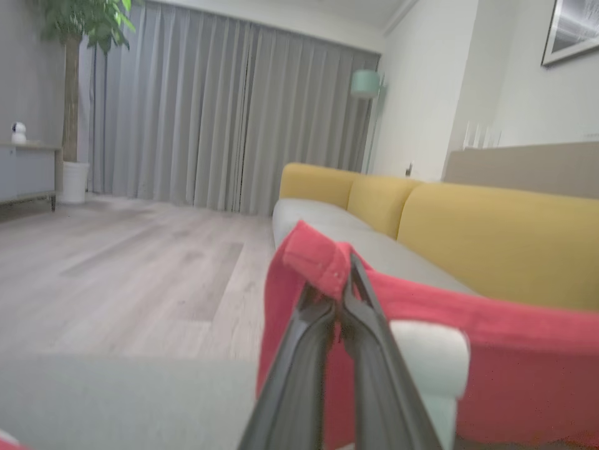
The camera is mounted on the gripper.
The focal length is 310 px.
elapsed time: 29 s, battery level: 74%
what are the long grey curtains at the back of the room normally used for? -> they're normally used to cover a window, blocking light and giving privacy.
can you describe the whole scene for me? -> it's a living room with a light wood-look floor, closed grey curtains and a sofa with yellow backrests along the right side. a potted plant stands by a low cabinet on the left, and a lamp with a pale green shade is in the far corner. in the foreground, dark gripper jaws are pinching some red fabric.
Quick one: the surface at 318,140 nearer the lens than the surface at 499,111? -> No.
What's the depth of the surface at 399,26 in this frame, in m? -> 3.04
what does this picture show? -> a gripper holding a piece of red cloth in a living room with a yellow and grey sofa.
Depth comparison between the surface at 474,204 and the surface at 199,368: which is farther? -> surface at 474,204
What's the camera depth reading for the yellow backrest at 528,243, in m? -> 0.77
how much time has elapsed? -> 29 seconds have elapsed.
